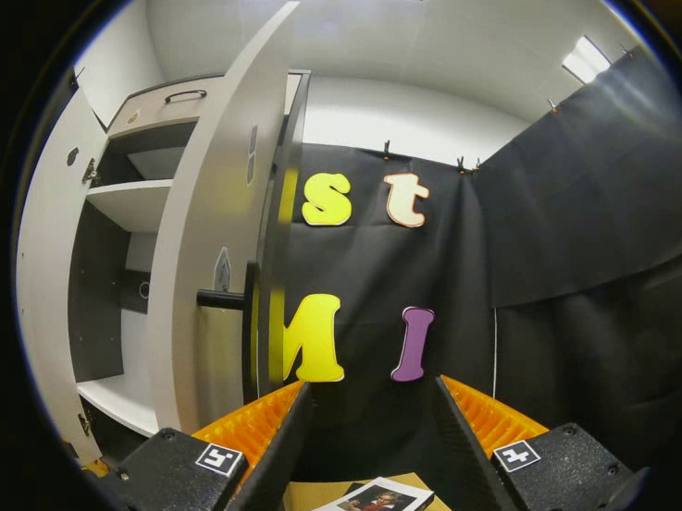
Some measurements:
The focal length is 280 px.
Tell me how far into the scene pixel x=378, y=469 sits, measured from the camera. Use cm. A rough figure will do.
Answer:
69 cm
Compute the norm of the vector from pixel x=235, y=464 to pixel x=436, y=262. Use cm. A rough figure will do.
Answer:
94 cm
Distance, pixel x=322, y=330 to pixel x=536, y=438 in cm? A rough figure will do.
Answer:
76 cm
Camera-to-pixel x=436, y=262 range in cm? A rough figure will do.
Answer:
92 cm
Determine the distance from pixel x=378, y=469 to pixel x=437, y=296. Use cm. A rough figure will do.
Answer:
76 cm
distance from camera to pixel x=536, y=438 in cm? A rough figure will do.
Answer:
6 cm
In terms of distance to the camera, which is greater: pixel x=322, y=330 or pixel x=235, y=464?
Answer:
Pixel x=322, y=330
